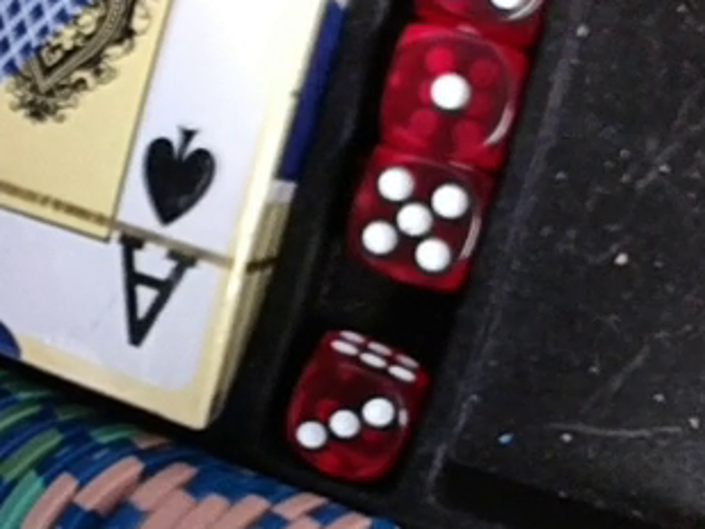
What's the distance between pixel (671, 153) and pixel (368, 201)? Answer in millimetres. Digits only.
44
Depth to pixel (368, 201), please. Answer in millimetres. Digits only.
95
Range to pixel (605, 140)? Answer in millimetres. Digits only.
104
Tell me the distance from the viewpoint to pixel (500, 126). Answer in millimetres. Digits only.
92
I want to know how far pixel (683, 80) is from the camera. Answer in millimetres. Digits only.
100
